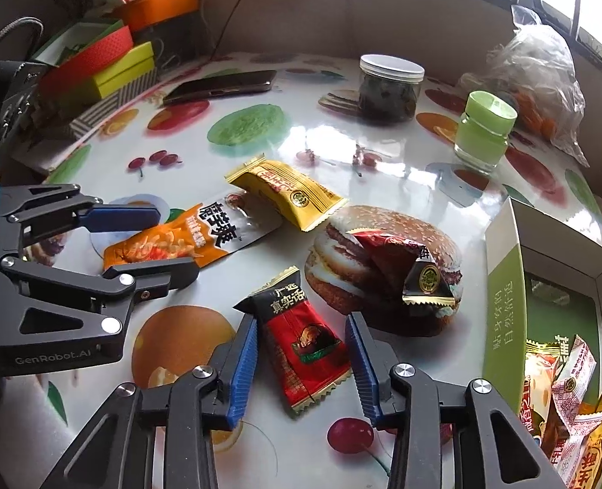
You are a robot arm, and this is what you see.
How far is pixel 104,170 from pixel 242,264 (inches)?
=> They're about 8.6 in apart.
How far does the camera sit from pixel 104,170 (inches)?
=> It's roughly 8.8 in from the lens.
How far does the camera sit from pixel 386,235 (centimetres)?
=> Roughly 13.1 cm.
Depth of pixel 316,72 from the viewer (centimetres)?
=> Pixel 316,72 sits about 34.9 cm away.
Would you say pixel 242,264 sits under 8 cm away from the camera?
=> No.
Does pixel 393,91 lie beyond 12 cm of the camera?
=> Yes.
